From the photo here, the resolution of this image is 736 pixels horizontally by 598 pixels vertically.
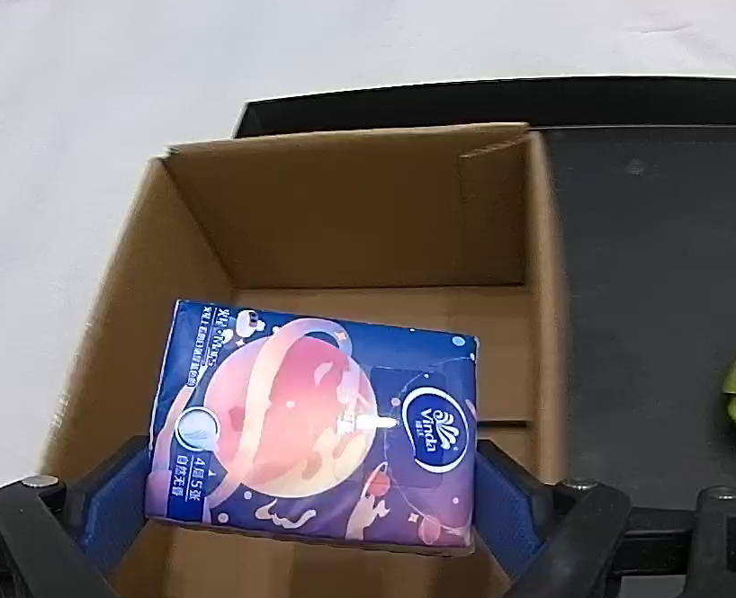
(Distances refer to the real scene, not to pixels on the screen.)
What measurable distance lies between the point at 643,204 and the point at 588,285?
0.058m

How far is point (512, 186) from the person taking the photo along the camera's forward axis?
0.243m

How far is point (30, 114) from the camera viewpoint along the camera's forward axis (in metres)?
0.480

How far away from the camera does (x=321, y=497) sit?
125 millimetres

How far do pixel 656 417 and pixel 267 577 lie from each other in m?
0.167

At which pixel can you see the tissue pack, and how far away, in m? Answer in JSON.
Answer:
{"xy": [317, 424], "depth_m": 0.131}

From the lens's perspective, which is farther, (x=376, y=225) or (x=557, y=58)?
(x=557, y=58)

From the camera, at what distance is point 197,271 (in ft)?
0.899

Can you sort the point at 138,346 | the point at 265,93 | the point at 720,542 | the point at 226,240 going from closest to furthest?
1. the point at 720,542
2. the point at 138,346
3. the point at 226,240
4. the point at 265,93

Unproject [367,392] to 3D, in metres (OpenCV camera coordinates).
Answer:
(0.000, 0.019, 0.135)

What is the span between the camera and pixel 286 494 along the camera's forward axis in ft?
0.410

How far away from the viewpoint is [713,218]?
302 mm

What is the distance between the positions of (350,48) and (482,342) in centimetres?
25.8

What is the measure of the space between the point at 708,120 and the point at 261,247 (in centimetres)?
25.2

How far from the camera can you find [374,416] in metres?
0.133

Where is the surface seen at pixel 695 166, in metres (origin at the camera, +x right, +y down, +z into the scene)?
(0.174, -0.068, 0.321)

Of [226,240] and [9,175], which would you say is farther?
[9,175]

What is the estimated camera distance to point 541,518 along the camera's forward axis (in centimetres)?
10.5
